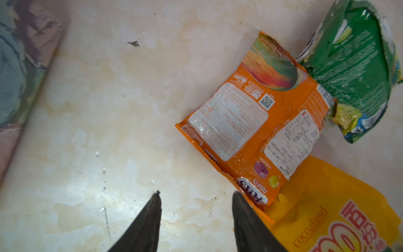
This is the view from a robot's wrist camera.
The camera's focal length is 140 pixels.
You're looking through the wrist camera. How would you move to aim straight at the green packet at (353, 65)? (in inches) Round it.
Move the gripper 7 inches right and 3 inches up.
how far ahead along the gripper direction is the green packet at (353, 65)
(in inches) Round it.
That'd be 4 inches.
